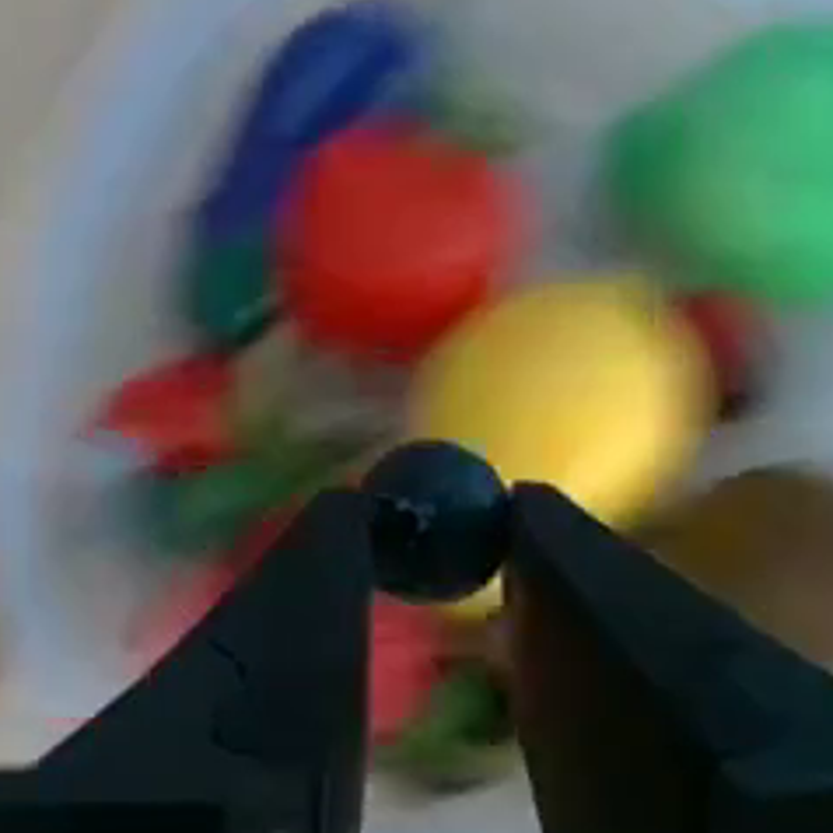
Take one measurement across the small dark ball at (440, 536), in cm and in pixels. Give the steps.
Physical span: about 1.5 cm
Opposite edges: (426, 443), (451, 599)
Apparent span = sqrt((451 - 426)^2 + (599 - 443)^2) = 158 px
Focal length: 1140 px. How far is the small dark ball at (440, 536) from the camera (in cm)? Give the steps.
Depth = focal length * physical span / apparent span = 1140 * 1.5 / 158 = 10.8 cm
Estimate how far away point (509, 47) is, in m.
0.251
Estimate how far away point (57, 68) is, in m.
0.255
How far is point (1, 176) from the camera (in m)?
0.245
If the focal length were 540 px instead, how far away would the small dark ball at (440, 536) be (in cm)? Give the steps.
Depth = focal length * physical span / apparent span = 540 * 1.5 / 158 = 5.1 cm
